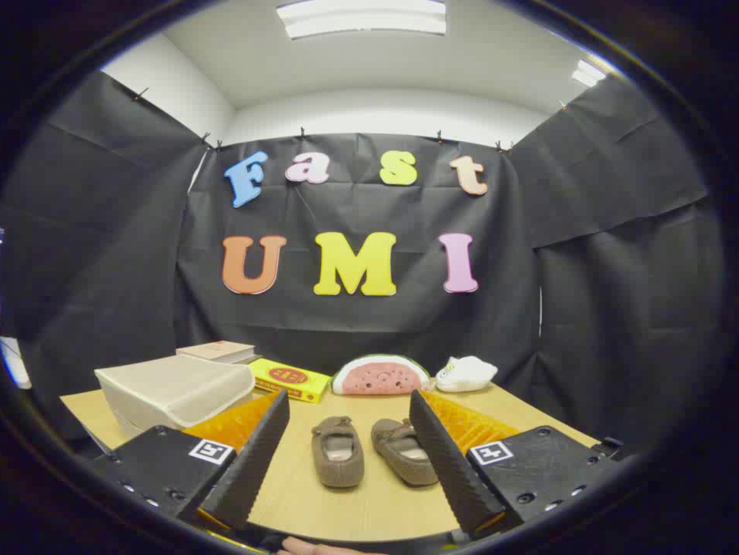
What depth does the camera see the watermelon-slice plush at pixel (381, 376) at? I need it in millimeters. 679 millimeters, roughly.
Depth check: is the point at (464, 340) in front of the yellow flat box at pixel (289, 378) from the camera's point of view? no
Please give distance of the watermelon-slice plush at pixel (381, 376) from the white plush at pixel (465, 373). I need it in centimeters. About 25.6 centimeters apart.
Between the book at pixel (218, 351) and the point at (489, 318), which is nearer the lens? It's the book at pixel (218, 351).
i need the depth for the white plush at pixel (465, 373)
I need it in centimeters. Depth: 65.8 centimeters.
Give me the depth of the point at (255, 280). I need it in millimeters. Depth: 1049 millimeters.
